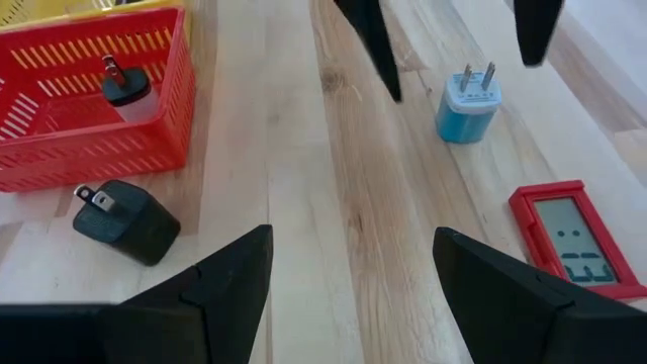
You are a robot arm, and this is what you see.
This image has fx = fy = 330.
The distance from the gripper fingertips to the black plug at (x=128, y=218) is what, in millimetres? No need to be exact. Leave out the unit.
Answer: 122
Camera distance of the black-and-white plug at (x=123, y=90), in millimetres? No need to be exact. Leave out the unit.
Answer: 219
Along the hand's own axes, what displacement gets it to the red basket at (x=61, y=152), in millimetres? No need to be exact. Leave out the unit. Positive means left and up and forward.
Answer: (+169, +5, +93)
